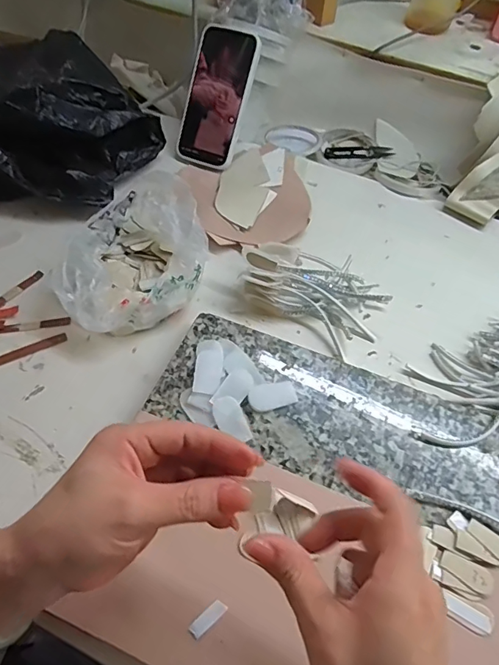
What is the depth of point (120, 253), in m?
0.464
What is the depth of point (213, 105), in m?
0.607
